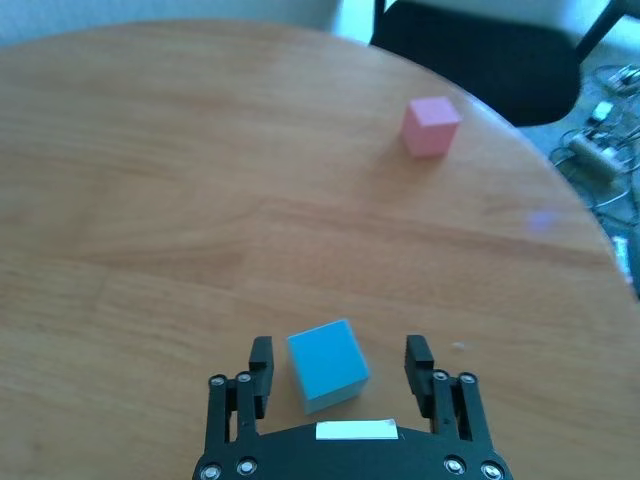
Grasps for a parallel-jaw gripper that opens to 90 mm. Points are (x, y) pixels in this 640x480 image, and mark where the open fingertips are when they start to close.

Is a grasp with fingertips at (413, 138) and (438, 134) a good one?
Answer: No

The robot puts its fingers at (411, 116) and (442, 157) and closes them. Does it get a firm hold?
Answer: Yes

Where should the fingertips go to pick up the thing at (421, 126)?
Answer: [[393, 140], [457, 132]]

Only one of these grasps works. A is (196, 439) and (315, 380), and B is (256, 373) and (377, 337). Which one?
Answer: B

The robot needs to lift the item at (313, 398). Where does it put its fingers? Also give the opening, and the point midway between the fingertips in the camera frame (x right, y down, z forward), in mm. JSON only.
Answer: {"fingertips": [[274, 390], [372, 355]], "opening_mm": 52, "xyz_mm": [5, 64, 195]}

